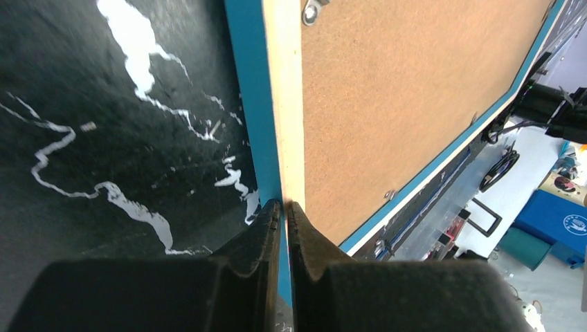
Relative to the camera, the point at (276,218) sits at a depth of 0.120 meters.
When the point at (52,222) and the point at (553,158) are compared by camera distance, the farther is the point at (553,158).
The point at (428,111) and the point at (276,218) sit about 0.190 meters from each other.
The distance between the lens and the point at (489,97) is 0.373 meters.
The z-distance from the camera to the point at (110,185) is 0.100 meters.
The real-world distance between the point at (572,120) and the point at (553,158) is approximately 2.407 meters.
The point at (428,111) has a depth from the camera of 0.249 meters.
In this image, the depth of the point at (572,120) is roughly 0.460 meters.
